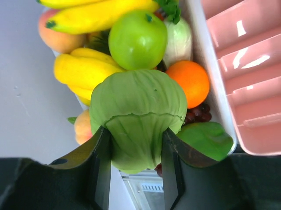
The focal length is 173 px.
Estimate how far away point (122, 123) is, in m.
0.12
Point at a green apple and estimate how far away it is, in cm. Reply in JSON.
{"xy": [138, 39], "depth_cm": 20.7}
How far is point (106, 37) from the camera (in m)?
0.30
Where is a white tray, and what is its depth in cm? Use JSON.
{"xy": [210, 65], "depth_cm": 24.0}
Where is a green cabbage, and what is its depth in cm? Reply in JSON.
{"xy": [138, 100], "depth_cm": 12.4}
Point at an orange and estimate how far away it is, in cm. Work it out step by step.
Location: (189, 83)
Opposite edges: (179, 61), (204, 100)
Apparent span = sqrt((204 - 179)**2 + (100 - 61)**2) = 46 px
Physical span ~ 7.0 cm
Distance from the camera = focal length * physical span / apparent span = 173 * 7.0 / 46 = 26.3 cm
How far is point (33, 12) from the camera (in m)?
0.35
